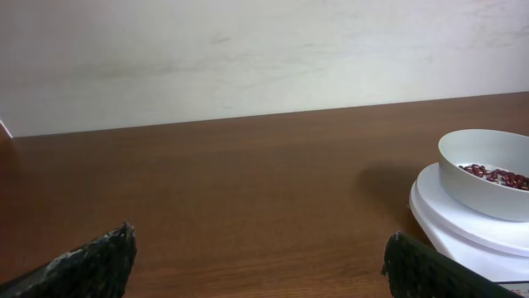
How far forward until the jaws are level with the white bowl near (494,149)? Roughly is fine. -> The remaining forward travel before the fingers are even with the white bowl is 9 inches.
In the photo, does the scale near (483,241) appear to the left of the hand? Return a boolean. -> false
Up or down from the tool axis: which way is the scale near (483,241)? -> In the gripper frame, pointing straight at the scale near (483,241) requires the gripper to move down.
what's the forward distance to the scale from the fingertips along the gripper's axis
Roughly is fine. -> The along-axis distance from the fingertips to the scale works out to 5 inches.
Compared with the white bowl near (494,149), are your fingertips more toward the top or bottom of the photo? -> The fingertips are closer to the bottom edge than the white bowl near (494,149).
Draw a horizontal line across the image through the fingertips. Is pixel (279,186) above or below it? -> Pixel (279,186) appears above the fingertips in the image.
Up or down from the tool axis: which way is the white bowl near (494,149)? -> In the gripper's own frame, the vertical direction toward the white bowl near (494,149) is down.
